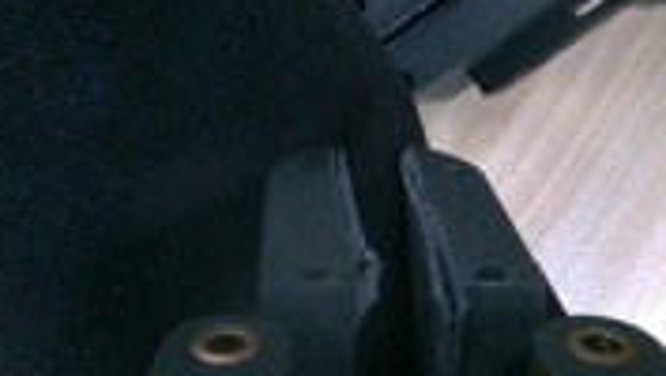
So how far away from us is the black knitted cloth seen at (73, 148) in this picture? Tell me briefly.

8.4 centimeters.

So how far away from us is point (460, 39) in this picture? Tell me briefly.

12.2 centimeters.

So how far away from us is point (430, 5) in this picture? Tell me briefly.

12.3 centimeters.

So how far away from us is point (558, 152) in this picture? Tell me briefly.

15.9 centimeters.

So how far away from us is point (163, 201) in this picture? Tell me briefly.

7.9 centimeters.

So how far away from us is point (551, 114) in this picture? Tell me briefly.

16.1 centimeters.

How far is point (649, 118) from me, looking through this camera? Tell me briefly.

It's about 16.8 centimeters away.

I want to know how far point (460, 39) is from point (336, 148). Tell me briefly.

Estimated: 3.8 centimeters.

